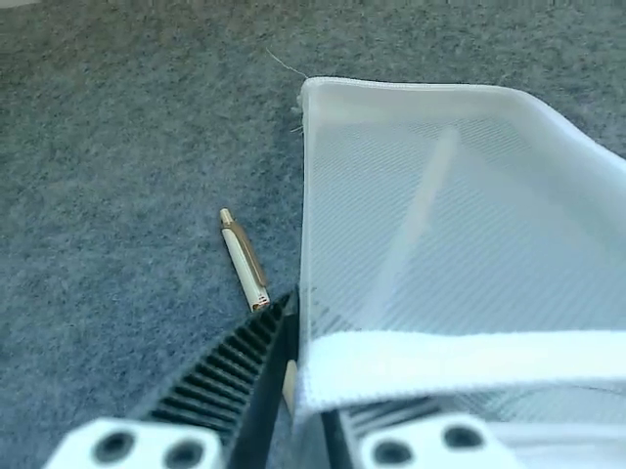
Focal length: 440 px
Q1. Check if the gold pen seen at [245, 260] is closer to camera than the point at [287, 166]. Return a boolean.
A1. true

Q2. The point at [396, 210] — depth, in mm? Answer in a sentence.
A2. The camera is separated from the point at [396, 210] by 241 millimetres.

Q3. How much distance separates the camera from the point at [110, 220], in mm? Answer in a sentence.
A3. The estimated depth of the point at [110, 220] from the camera is 274 millimetres.

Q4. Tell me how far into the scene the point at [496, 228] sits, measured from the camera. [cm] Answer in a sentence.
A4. The camera sees the point at [496, 228] at a depth of 22.8 centimetres.

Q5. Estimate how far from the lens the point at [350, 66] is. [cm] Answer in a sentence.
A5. In this image, the depth of the point at [350, 66] is roughly 30.8 centimetres.

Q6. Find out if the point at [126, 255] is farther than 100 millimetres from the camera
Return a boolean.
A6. true

